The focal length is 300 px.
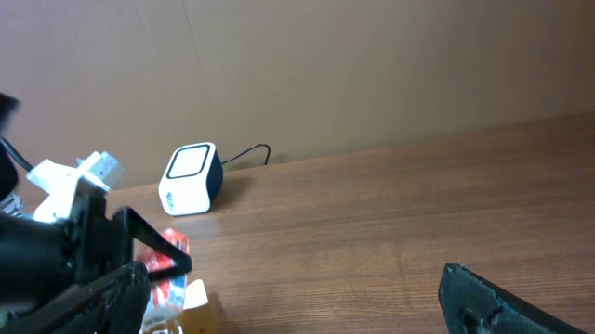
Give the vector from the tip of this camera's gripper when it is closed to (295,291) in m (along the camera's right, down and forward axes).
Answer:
(0.001, 0.102, 0.233)

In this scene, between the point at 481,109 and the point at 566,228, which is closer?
the point at 566,228

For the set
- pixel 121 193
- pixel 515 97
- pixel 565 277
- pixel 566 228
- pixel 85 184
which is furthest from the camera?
pixel 121 193

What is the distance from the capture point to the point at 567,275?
10.98 inches

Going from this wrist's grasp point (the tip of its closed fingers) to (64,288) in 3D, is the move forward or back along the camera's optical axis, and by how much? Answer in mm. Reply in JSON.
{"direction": "forward", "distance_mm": 90}

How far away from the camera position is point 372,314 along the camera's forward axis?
284 mm

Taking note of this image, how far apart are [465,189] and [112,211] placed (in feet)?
2.090

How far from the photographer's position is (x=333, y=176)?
21.42 inches

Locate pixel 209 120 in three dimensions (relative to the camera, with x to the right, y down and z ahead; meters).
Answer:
(-0.175, -0.096, 0.623)

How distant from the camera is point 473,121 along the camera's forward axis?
586mm

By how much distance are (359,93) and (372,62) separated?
0.196 feet

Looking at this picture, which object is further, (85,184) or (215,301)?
(215,301)

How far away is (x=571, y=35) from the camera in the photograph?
0.510 metres

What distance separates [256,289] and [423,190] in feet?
0.913

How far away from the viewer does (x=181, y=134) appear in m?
0.640

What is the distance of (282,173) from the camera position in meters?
0.594

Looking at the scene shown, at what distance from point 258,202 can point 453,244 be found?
0.299 m

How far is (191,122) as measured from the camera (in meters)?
0.628

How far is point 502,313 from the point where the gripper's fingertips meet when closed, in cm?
5.5

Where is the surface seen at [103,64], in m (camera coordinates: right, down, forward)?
(-0.375, -0.201, 0.587)

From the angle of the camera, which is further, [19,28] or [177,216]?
[19,28]

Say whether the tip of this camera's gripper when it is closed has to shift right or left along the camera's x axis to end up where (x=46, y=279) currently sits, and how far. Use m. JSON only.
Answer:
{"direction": "left", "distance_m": 0.152}

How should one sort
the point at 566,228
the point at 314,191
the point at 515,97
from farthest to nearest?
the point at 515,97 → the point at 314,191 → the point at 566,228

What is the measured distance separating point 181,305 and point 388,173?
14.75 inches

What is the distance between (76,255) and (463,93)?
0.622 metres

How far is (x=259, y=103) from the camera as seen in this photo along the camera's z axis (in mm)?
600

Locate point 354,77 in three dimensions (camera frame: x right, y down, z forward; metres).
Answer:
(0.113, -0.167, 0.566)
